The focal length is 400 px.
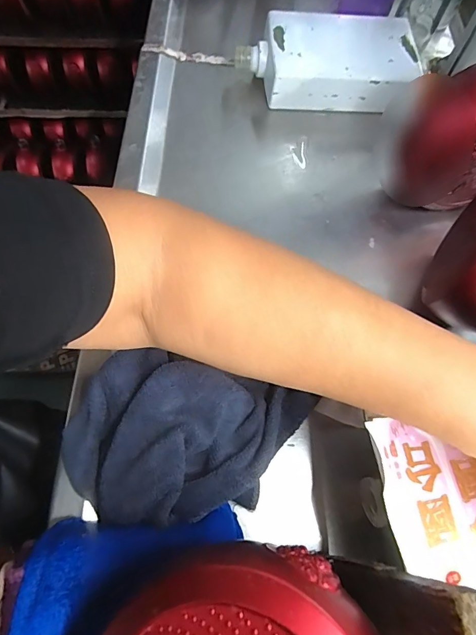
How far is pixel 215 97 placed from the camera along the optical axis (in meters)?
0.486

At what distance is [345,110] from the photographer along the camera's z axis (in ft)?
1.558

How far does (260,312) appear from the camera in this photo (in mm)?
193

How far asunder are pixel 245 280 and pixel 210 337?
0.113 feet

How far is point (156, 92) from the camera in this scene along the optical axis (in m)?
0.452

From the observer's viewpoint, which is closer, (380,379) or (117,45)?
(380,379)

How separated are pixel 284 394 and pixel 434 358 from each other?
142 millimetres

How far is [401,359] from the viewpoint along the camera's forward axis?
0.198 m

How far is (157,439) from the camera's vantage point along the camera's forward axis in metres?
0.256

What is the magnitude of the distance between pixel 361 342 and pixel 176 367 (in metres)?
0.133

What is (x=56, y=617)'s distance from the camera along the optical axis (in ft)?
0.676

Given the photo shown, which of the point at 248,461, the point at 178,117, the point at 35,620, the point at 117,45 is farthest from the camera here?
the point at 117,45

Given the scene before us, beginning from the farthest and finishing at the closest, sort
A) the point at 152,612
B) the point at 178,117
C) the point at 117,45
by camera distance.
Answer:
the point at 117,45 → the point at 178,117 → the point at 152,612

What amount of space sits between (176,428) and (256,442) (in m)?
0.064

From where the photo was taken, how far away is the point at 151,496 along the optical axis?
23.6 centimetres

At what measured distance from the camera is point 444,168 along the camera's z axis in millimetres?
391

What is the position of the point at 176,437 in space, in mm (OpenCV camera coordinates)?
(-39, 76, 250)

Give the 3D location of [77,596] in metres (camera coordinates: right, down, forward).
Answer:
(-0.086, 0.148, 0.210)

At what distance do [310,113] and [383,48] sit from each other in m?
0.107

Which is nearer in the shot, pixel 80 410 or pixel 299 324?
pixel 299 324

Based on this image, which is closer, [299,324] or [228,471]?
[299,324]

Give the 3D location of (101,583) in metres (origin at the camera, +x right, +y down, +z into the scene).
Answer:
(-0.074, 0.144, 0.214)

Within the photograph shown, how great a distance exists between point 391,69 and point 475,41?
105 millimetres
